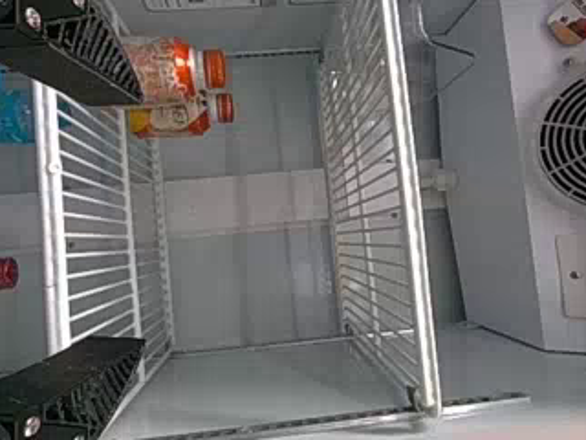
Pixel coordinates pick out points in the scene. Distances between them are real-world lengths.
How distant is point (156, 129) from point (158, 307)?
0.286 m

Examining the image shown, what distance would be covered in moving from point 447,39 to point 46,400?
695 mm

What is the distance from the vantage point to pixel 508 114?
493 millimetres

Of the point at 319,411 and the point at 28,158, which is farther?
the point at 28,158

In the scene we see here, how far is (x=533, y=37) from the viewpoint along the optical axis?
18.76 inches

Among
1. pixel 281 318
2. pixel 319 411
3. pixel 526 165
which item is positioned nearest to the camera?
pixel 319 411

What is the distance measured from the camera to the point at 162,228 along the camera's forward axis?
63.1 cm

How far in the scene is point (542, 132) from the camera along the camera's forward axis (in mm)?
458

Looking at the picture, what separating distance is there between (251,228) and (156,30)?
1.056 feet

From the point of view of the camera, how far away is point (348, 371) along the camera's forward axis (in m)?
0.474

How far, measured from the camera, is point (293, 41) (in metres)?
0.611

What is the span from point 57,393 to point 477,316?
621 mm

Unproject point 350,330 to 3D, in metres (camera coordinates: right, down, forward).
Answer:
(0.090, 0.174, 0.626)

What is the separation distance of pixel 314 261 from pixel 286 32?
1.181 feet

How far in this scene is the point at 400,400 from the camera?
379 mm

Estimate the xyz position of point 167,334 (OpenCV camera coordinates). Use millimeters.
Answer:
(-196, 179, 619)

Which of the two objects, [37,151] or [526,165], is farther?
[526,165]

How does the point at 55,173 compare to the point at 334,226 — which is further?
the point at 334,226

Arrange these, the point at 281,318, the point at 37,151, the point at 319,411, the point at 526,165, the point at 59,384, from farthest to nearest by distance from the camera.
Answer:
the point at 281,318, the point at 526,165, the point at 319,411, the point at 37,151, the point at 59,384

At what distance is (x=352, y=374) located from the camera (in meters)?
0.459

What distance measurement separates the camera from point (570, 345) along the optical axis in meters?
0.457

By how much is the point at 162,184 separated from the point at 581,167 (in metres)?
0.566

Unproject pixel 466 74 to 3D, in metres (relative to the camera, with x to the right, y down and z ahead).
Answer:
(0.252, -0.213, 0.579)
